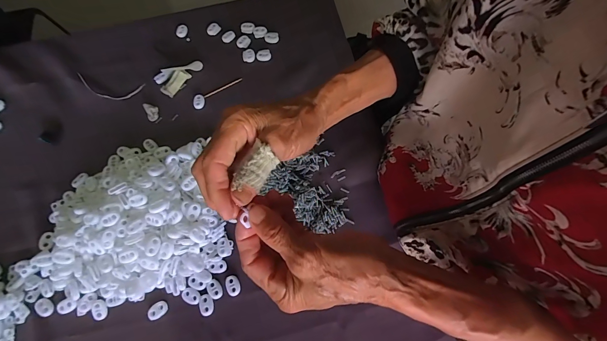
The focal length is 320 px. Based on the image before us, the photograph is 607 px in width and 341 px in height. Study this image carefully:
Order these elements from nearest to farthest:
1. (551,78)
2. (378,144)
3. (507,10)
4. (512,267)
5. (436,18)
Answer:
1. (551,78)
2. (507,10)
3. (512,267)
4. (436,18)
5. (378,144)

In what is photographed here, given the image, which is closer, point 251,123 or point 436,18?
point 251,123

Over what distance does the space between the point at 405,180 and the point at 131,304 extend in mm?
347

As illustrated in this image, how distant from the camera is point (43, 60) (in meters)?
0.495

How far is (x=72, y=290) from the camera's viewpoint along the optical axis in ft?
1.203

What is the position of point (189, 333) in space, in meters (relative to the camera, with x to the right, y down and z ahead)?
(-0.127, 0.181, 0.354)

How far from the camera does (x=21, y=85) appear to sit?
1.577ft

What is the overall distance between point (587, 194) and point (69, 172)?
552mm

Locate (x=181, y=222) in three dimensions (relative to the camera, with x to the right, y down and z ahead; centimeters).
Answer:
(-14.5, 6.2, 37.7)

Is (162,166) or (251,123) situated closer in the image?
(251,123)

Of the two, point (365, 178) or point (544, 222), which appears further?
point (365, 178)

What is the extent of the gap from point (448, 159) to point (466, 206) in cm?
5.3

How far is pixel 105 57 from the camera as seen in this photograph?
1.637ft

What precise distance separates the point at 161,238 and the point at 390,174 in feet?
0.912

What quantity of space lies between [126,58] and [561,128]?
0.556 metres

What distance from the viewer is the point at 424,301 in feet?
0.742

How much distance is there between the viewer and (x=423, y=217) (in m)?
0.337

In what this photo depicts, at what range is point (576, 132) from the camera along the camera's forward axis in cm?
20.0

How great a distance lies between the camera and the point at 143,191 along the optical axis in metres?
0.382

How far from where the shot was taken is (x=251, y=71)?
1.588 ft

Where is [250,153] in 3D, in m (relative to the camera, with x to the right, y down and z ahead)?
(-0.039, -0.012, 0.231)

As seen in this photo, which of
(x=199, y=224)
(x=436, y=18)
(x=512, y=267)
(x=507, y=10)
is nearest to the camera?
(x=507, y=10)

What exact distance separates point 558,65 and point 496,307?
0.175m
